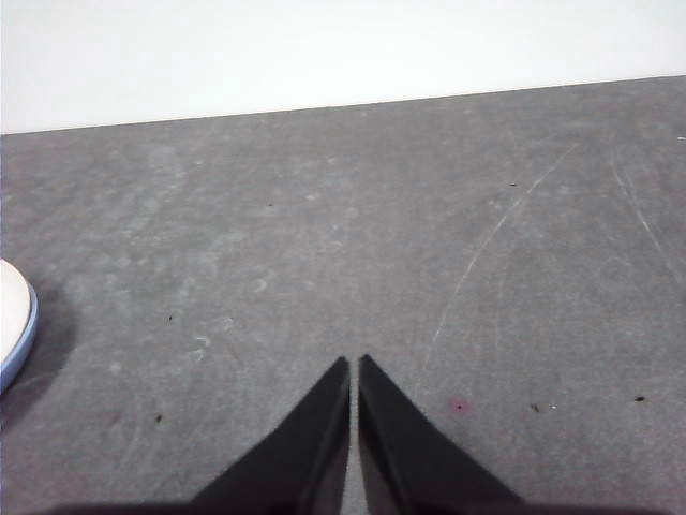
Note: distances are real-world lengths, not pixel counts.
[request] What is the distance between pixel x=226, y=126 and pixel x=307, y=230, measured point to point? A rough figure will do.
[reply] About 32 cm apart.
[request] what is the distance from camera to pixel x=226, y=126 minus the distance to pixel x=307, y=230
A rough figure will do.
[reply] Depth difference is 24 cm.
[request] Determine the distance from pixel x=133, y=230 to pixel x=420, y=483. A rough figure will do.
[reply] roughly 42 cm
[request] Distance of pixel x=92, y=244 from the lens? A rough figure will do.
[reply] About 42 cm from the camera.
[request] Which lies at the greater depth: pixel x=483, y=30 or pixel x=133, y=230?
[reply] The farther one is pixel x=483, y=30.
[request] Judging from the image, how far is pixel x=483, y=30 from pixel x=92, y=244? A rough figure will do.
[reply] Somewhere around 53 cm.
